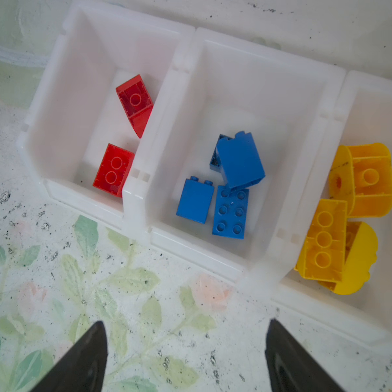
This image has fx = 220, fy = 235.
The sideways correction needed to align the end effector with the containers seen at (170, 85) is 1.5 cm to the left.
To be level with the containers seen at (170, 85), the gripper must still advance 13.9 cm.
From the wrist cam's viewpoint, getting the tool on the containers seen at (170, 85) means going up.
